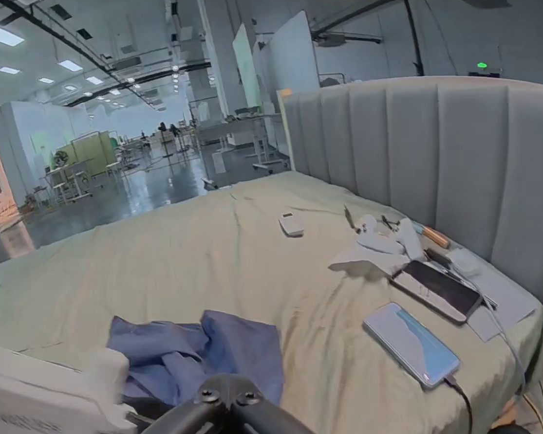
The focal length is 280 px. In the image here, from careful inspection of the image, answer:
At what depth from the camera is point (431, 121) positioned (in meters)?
0.55

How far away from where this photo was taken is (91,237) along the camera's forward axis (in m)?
0.95

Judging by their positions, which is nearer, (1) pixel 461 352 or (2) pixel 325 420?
(2) pixel 325 420

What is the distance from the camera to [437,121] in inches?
20.92

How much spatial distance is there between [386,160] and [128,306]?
735 millimetres

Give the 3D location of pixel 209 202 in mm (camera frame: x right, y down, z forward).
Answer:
(-241, -59, 1068)

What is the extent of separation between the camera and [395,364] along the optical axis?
1.029 ft

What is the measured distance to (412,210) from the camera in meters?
0.67

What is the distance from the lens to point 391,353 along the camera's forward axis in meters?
0.33

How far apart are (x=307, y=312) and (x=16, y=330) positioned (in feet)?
2.24

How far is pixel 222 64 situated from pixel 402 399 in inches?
254.05

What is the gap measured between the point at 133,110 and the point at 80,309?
7.50m

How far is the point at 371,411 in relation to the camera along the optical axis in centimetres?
25.7

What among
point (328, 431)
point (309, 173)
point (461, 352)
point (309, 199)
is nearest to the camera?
point (328, 431)

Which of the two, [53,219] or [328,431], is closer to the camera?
[328,431]

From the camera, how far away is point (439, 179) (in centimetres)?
57.3

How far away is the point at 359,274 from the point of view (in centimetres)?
50.9

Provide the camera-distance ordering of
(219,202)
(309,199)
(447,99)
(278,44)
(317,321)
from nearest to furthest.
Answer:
(317,321), (447,99), (309,199), (219,202), (278,44)

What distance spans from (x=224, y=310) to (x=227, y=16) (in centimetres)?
676.0

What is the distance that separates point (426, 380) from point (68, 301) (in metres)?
0.74

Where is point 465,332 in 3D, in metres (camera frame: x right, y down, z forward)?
(0.299, 0.155, 0.329)

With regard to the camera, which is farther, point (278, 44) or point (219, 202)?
point (278, 44)

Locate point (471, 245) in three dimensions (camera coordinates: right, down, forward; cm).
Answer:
(44.3, 4.5, 51.3)
